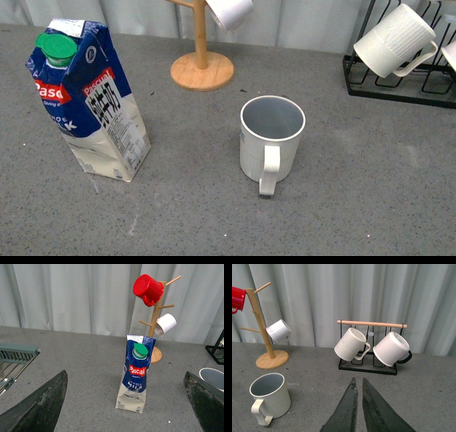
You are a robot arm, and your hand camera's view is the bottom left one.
I'd like to know the width of the glossy red cup @ x=147, y=289. [centimetres] Tell me briefly. Answer: From the image, the width of the glossy red cup @ x=147, y=289 is estimated at 9.3 centimeters.
the depth at the glossy red cup @ x=147, y=289 in centimetres? Tell me briefly. Answer: The glossy red cup @ x=147, y=289 is at a depth of 39.6 centimeters.
